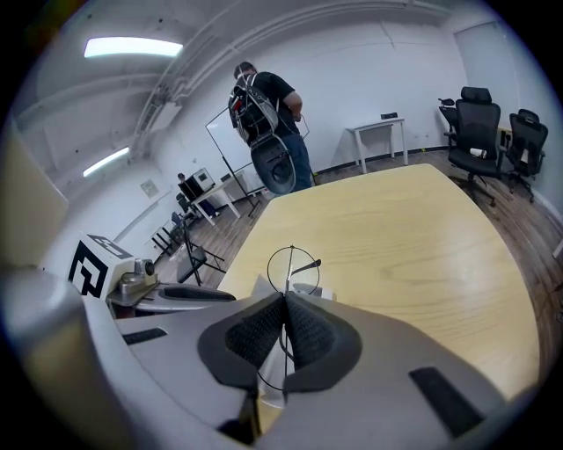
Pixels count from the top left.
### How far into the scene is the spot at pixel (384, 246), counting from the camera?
About 0.6ft

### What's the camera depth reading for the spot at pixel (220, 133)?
About 5.8ft

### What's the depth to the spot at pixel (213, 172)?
About 10.4ft

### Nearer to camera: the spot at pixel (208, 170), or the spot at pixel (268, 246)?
The spot at pixel (268, 246)

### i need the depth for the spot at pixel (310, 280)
About 0.7ft

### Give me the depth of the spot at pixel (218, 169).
About 10.2ft

